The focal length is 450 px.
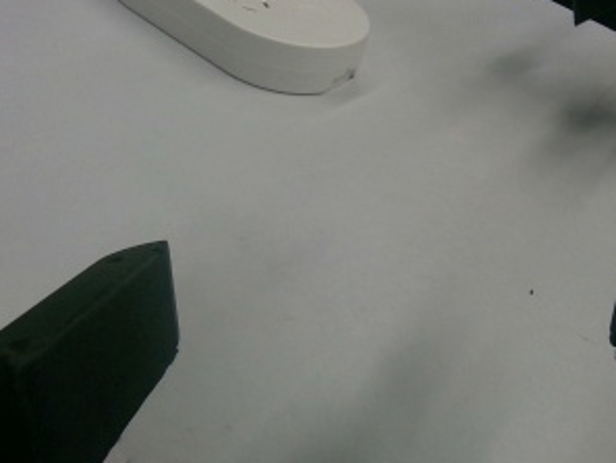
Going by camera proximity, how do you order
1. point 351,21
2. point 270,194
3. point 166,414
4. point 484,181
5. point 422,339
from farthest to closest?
point 351,21
point 484,181
point 270,194
point 422,339
point 166,414

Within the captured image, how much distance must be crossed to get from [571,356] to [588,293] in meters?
0.040

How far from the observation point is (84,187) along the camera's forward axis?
18.7 cm

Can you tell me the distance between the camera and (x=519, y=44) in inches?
14.64

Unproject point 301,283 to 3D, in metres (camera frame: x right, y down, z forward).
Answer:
(-0.002, 0.020, 0.176)

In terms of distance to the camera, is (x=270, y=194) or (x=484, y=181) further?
(x=484, y=181)

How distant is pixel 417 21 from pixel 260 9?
6.56 inches

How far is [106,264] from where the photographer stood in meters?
0.080

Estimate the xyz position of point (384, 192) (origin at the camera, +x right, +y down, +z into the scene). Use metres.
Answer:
(0.038, -0.019, 0.218)

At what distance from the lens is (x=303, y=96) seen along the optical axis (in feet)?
0.841

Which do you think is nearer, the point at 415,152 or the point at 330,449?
the point at 330,449

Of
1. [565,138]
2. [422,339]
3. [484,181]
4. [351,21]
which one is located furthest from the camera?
[565,138]

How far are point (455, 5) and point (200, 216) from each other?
342 millimetres

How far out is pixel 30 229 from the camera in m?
0.171

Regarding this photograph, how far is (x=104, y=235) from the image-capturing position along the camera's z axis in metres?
0.174

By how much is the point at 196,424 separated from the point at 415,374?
0.075 metres

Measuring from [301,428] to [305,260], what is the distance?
6.5 cm

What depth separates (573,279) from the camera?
204mm

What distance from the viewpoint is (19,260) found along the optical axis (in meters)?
0.162

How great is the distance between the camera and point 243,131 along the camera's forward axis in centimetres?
22.7

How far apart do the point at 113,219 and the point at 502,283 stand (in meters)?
0.165

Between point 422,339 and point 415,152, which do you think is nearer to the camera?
point 422,339

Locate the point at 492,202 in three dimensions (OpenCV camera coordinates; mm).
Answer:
(98, -15, 229)
